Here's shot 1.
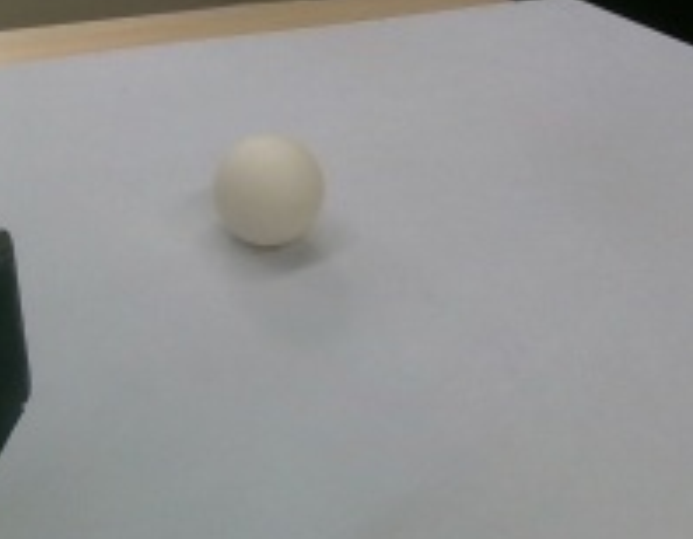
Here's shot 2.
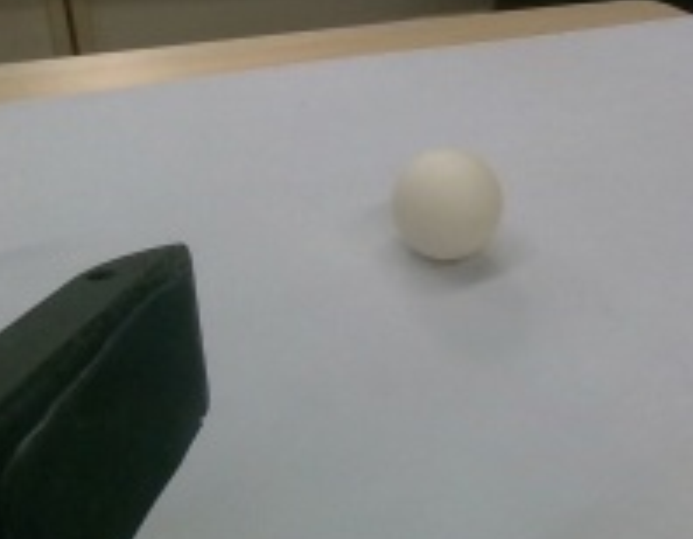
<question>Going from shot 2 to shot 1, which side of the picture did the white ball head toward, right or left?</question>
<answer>left</answer>
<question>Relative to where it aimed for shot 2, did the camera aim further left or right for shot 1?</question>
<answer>right</answer>
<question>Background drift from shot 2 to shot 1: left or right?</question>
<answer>left</answer>
